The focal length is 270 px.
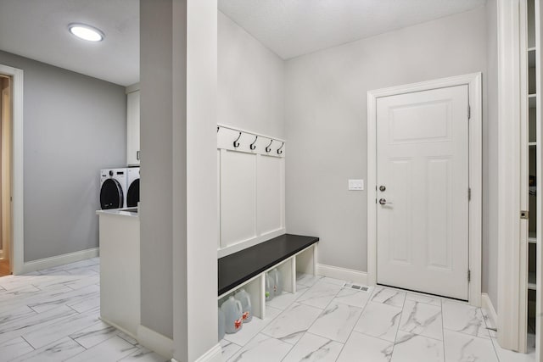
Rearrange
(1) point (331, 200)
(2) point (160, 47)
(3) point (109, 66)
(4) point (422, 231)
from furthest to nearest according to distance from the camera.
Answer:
(3) point (109, 66) > (1) point (331, 200) > (4) point (422, 231) > (2) point (160, 47)

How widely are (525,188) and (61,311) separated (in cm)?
358

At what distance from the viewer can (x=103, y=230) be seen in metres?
2.02

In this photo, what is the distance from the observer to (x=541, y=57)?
1.10m

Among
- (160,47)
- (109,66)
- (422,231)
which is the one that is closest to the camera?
(160,47)

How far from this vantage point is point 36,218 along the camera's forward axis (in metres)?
3.35

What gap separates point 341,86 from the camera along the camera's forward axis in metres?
2.94

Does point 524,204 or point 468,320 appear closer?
point 524,204

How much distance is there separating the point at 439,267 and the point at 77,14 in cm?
408

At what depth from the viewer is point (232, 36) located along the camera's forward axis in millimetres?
2543

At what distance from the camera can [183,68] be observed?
1404 millimetres

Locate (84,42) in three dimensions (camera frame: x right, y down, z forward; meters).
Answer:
(-2.07, -1.53, 2.95)

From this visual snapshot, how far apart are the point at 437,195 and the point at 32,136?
182 inches

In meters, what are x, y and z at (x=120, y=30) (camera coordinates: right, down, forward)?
(-1.54, -1.54, 2.72)

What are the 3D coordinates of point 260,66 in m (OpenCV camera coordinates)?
(-0.13, -1.25, 2.91)

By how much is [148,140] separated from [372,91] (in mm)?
2213

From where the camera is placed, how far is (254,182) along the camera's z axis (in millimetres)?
2797

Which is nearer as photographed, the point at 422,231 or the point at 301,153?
the point at 422,231

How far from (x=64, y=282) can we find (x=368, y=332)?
3.13m

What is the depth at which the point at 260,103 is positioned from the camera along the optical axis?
115 inches

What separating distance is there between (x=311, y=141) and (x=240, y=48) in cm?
125

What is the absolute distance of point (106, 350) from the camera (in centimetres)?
172

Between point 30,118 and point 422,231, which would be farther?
point 30,118
